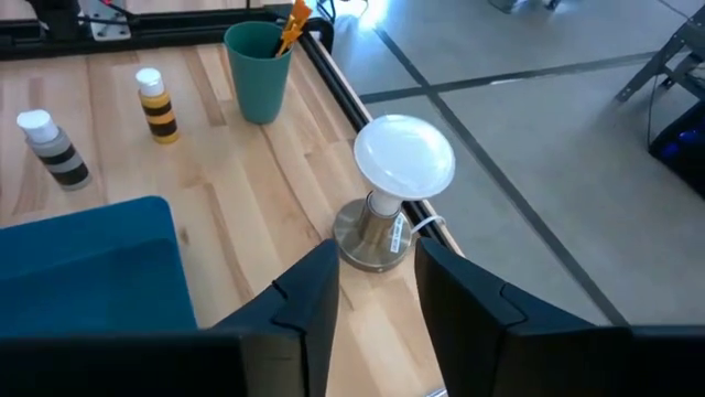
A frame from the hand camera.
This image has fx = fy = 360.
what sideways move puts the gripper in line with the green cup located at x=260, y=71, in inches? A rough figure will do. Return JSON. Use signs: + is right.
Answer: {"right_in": -5}
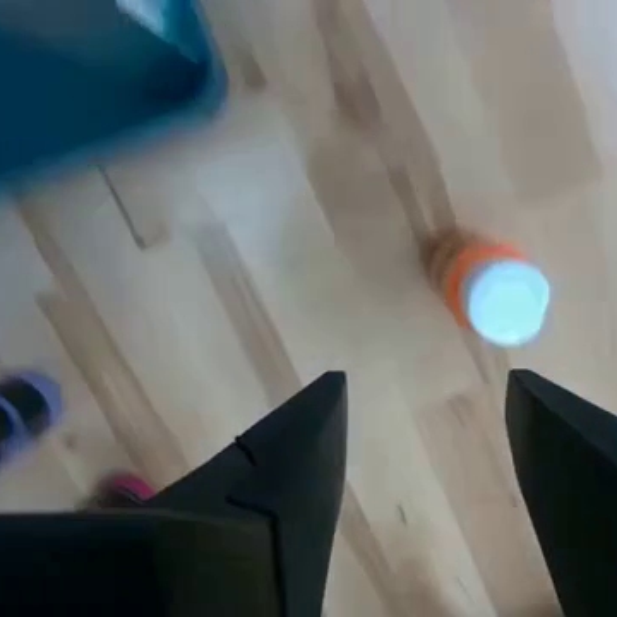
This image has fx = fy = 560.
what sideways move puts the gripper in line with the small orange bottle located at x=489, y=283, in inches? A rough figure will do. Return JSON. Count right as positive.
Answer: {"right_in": 1}
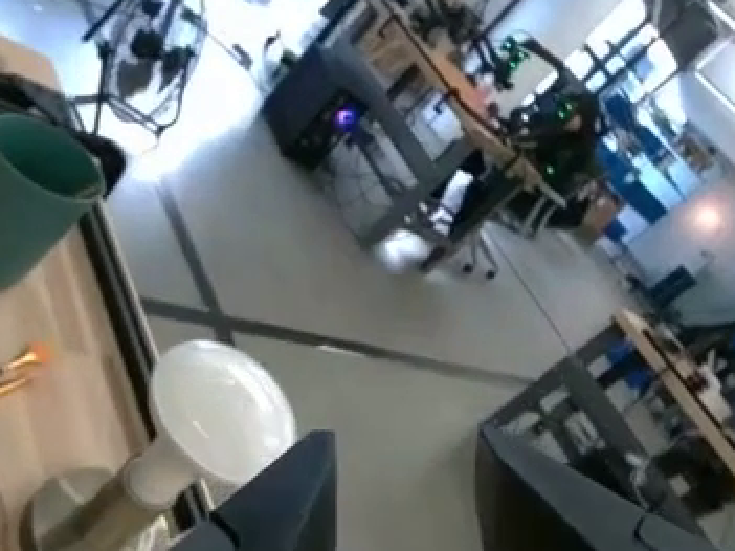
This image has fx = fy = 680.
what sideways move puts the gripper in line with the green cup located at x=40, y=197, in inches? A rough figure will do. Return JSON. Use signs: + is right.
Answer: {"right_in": -9}
